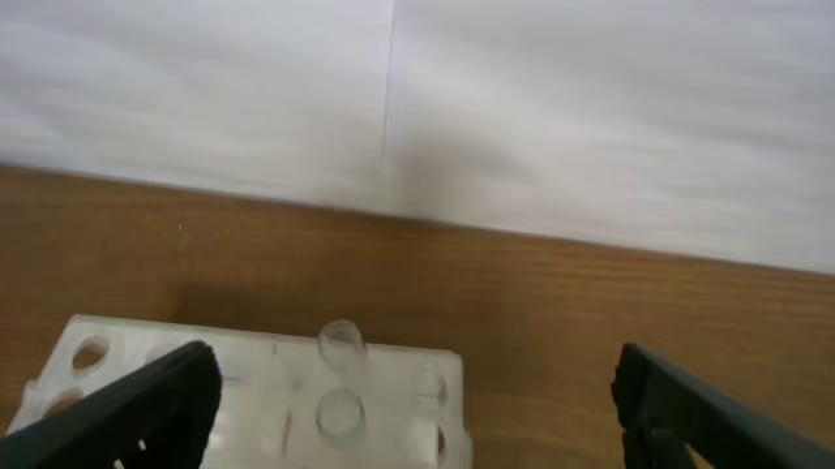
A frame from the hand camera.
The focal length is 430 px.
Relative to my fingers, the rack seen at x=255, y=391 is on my left.
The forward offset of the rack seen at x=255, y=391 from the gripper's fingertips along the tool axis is 0.057 metres.
